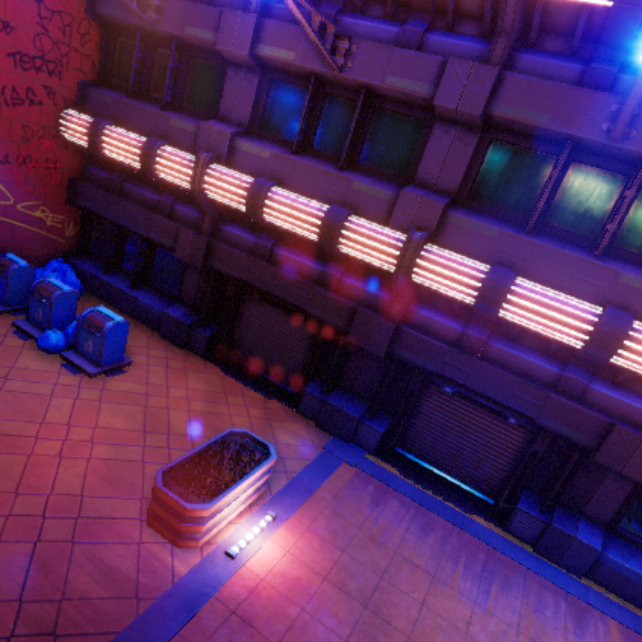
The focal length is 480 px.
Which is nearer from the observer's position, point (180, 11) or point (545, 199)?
point (545, 199)

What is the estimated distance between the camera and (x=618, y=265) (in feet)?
27.1

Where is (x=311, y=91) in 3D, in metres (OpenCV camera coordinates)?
(-0.23, -4.64, 10.15)

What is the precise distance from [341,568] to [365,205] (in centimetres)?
666

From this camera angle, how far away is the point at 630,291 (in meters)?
8.14

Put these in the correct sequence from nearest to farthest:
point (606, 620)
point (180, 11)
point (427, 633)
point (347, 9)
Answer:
point (427, 633), point (606, 620), point (347, 9), point (180, 11)

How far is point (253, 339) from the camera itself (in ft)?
40.4

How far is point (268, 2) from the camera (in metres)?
10.4

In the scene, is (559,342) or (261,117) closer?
(559,342)

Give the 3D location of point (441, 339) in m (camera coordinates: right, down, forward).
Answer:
(2.38, 0.41, 9.84)

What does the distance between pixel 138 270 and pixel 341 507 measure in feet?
28.2

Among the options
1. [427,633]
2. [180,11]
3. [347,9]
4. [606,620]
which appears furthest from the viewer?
[180,11]

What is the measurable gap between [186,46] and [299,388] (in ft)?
27.9

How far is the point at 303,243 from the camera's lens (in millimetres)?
11099

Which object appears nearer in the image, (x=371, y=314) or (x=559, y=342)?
(x=559, y=342)

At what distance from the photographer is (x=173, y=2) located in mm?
11056

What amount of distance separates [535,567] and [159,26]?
13.8 m

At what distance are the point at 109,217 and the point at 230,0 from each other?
237 inches

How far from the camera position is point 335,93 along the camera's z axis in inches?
406

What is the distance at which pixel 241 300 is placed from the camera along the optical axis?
483 inches

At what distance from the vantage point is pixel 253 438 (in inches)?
335

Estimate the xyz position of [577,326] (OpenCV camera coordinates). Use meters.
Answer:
(4.12, 0.11, 8.05)

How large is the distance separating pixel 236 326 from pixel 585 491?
8.45m
